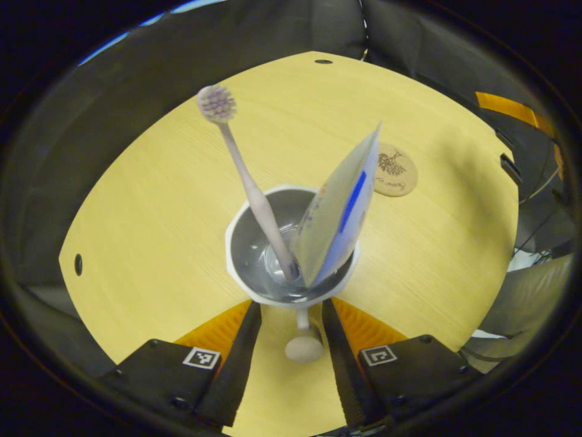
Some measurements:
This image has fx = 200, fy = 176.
> how far the coaster at (396, 169) from pixel (211, 359)
Report lengths in centimeters.
27.9 cm
> Where along the depth axis is the coaster at (396, 169), counting from the camera, in centimeters?
22.2 cm
> what depth is pixel (405, 297) at
Report lengths in centimeters.
16.6 cm
